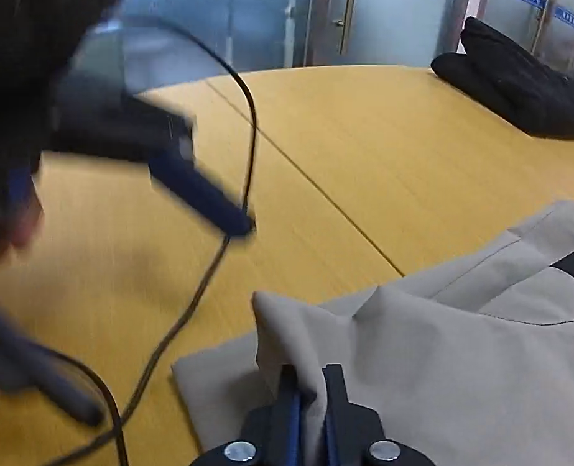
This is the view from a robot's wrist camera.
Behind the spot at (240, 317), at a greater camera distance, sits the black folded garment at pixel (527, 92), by 29.3cm.
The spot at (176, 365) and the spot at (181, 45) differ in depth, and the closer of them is the spot at (176, 365).
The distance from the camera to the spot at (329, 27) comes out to 164.1cm.
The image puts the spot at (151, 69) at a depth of 154.7cm.
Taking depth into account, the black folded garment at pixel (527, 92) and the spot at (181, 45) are 149.8cm apart.
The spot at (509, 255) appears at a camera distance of 22.4cm.
